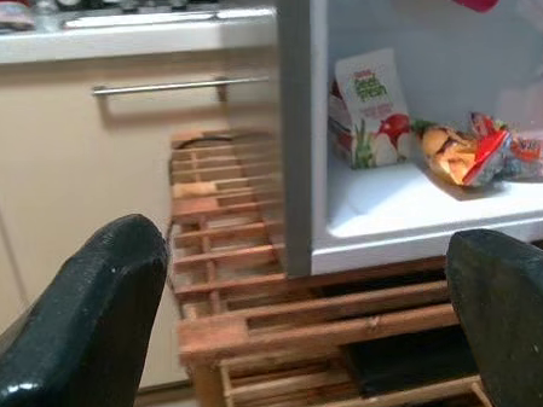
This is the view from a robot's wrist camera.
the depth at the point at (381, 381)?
20.8 in.
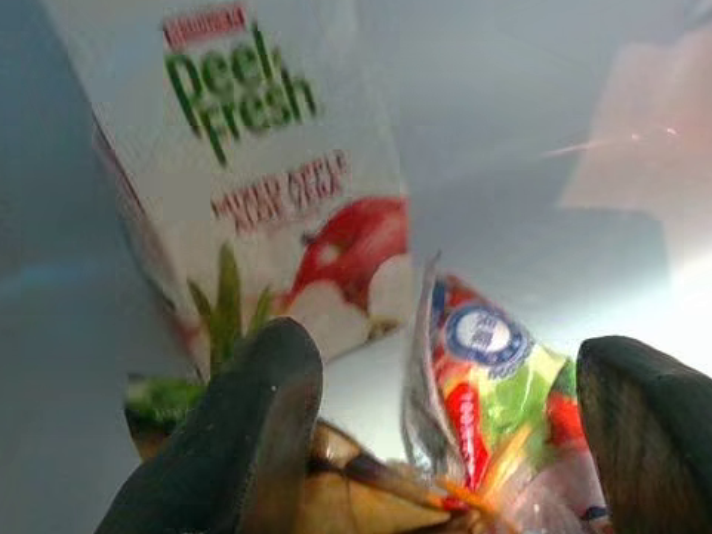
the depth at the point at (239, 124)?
5.7 in.
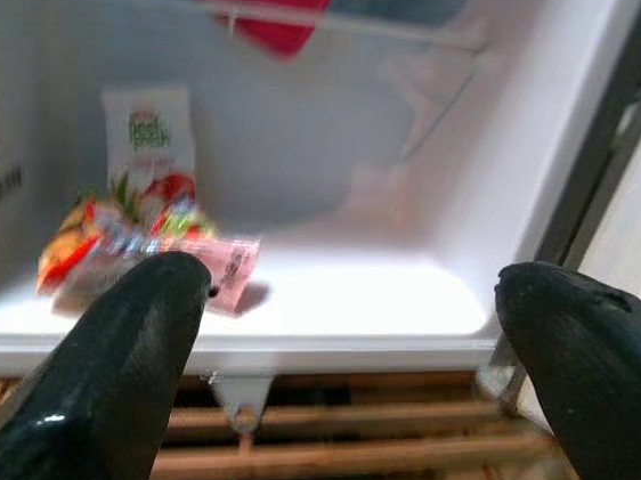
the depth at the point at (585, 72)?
8.8 in.
